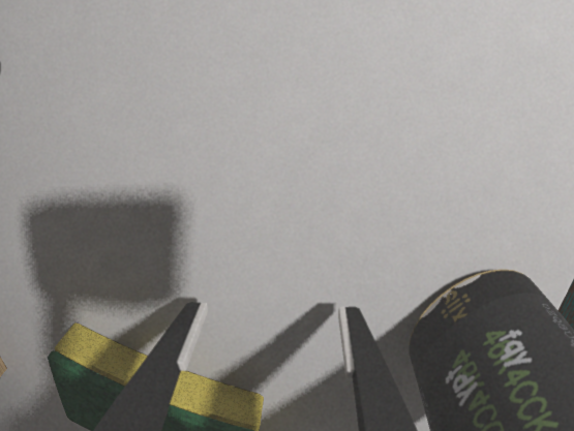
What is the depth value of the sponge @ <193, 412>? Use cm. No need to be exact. 13
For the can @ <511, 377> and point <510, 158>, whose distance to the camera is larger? point <510, 158>
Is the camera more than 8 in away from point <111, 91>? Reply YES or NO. NO
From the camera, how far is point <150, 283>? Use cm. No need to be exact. 13
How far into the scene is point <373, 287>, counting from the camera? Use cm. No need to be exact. 12
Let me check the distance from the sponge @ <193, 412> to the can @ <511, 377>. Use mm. 129
